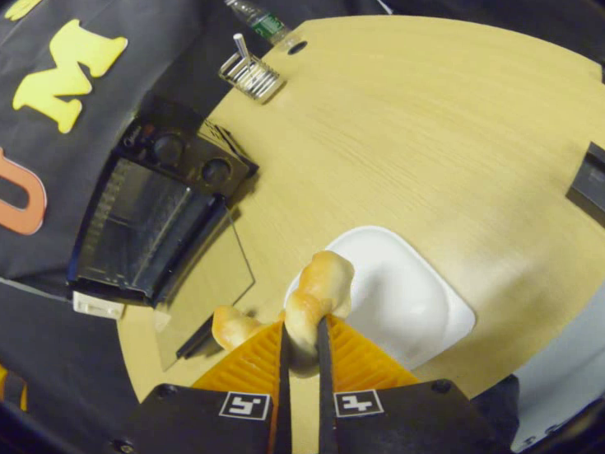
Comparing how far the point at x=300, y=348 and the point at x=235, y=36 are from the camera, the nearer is the point at x=300, y=348.
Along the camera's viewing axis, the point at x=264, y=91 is four hundred twenty-one millimetres out.
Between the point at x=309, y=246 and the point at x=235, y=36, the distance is three hundred seventy-five millimetres.
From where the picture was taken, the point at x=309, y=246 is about two hundred seventy-seven millimetres away.
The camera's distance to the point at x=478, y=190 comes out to one hundred eighty-two millimetres.
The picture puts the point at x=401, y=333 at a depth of one hundred eighty-seven millimetres.
